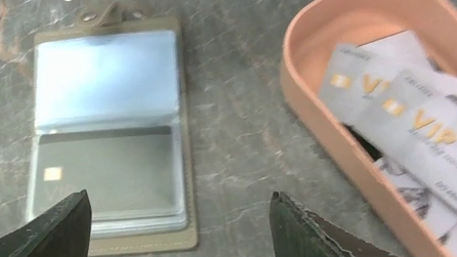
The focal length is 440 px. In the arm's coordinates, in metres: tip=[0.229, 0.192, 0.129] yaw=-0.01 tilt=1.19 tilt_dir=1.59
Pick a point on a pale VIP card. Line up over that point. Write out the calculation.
Pale VIP card: at (456, 155)
Where the gripper would land: (194, 239)
Error right in the image: about 0.153 m
Error up in the image: about 0.046 m
Image right, in the arm's axes = (cos(yaw), sin(yaw)) = (cos(-0.01), sin(-0.01)) = (1.000, -0.010)
Image up, in the arm's axes = (-sin(yaw), cos(yaw)) = (0.010, 1.000)
Move = error right * image right + error up * image up = 0.153 * (1.000, -0.010) + 0.046 * (0.010, 1.000) = (0.153, 0.044) m
New position = tip + move = (0.229, 0.192) + (0.153, 0.044) = (0.382, 0.236) m
Distance to move = sqrt(0.153^2 + 0.044^2) = 0.159 m
Lined up already (within 0.02 m)? 0.159 >= 0.02, so no
